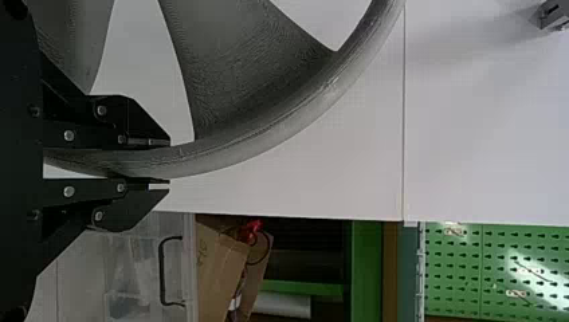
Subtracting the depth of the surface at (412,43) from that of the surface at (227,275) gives fifteen inches.
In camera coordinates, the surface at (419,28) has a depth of seventeen inches.
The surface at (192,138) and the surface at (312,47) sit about fifteen inches from each other.
